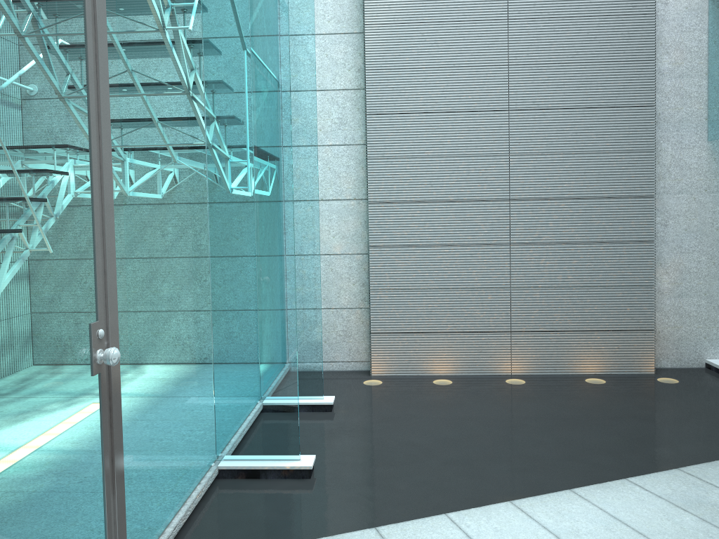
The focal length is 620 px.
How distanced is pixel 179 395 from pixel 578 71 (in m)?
3.42

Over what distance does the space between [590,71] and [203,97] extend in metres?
2.82

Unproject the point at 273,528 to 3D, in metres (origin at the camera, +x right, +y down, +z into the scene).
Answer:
(-0.32, 1.03, 2.28)

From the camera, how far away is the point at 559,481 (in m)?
2.64

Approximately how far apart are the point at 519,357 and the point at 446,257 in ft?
2.87

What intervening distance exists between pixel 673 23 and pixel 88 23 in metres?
4.15

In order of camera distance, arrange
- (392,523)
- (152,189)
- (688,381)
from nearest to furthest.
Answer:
(152,189), (392,523), (688,381)

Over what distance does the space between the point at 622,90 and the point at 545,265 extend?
1309 millimetres

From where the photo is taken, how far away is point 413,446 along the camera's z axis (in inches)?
121

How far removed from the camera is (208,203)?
2735 mm

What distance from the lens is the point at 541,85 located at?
431 cm

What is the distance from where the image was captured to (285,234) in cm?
272

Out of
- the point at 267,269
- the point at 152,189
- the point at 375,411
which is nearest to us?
the point at 152,189

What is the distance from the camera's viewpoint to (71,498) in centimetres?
155

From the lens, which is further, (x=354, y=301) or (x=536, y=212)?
(x=354, y=301)

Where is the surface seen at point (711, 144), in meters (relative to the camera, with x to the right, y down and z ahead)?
(2.51, -0.74, 4.44)

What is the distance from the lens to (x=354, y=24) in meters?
4.53

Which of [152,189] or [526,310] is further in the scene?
[526,310]

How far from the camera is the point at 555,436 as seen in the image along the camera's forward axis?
317 centimetres

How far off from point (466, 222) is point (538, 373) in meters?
1.19

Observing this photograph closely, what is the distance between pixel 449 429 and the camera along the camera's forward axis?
3.31 metres

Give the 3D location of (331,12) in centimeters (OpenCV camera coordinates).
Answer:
(-21, -171, 454)
